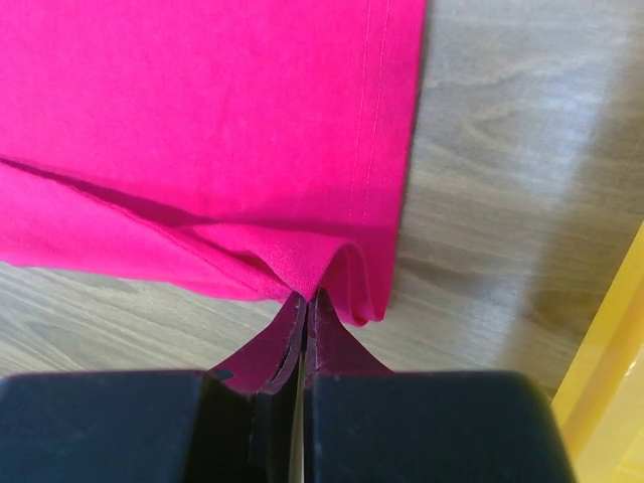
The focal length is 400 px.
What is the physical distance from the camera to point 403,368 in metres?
0.20

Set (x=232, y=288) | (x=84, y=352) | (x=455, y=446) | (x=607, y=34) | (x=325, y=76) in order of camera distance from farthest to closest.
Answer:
(x=84, y=352)
(x=232, y=288)
(x=325, y=76)
(x=607, y=34)
(x=455, y=446)

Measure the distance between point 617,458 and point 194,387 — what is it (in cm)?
12.8

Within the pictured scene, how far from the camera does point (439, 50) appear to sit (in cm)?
14.9

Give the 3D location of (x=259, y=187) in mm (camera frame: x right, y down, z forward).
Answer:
(-31, -27, 191)

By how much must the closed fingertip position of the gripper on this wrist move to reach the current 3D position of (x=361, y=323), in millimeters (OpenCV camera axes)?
(23, 18, 39)

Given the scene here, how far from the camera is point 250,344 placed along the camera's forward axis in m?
0.09

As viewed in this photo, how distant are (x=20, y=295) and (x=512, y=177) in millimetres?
332

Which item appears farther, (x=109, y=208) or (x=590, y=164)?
(x=109, y=208)

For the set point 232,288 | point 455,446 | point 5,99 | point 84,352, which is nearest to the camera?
point 455,446

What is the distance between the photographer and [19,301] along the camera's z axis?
292mm

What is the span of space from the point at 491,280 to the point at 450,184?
44mm

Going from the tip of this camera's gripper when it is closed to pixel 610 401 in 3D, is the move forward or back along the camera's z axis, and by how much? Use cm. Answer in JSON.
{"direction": "back", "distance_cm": 4.6}

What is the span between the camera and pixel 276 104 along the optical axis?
17.6cm

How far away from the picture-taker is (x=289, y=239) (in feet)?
0.58

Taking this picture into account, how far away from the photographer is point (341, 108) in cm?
16.7

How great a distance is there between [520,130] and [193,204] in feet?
0.51

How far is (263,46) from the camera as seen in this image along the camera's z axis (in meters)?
0.17

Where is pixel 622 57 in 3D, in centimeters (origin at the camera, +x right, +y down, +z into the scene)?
(9.9, -6.2, 13.1)

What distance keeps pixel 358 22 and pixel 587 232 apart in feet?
0.39

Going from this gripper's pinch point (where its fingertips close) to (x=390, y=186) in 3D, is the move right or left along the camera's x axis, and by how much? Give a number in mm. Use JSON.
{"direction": "right", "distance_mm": 33}

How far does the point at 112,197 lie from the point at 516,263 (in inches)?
8.33

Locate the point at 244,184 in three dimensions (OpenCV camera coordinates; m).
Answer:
(-0.039, -0.029, 0.193)

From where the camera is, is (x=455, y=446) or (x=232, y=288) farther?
(x=232, y=288)

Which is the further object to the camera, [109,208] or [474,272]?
[109,208]

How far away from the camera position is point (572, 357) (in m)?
0.17

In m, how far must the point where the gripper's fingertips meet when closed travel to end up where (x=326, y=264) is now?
0.01
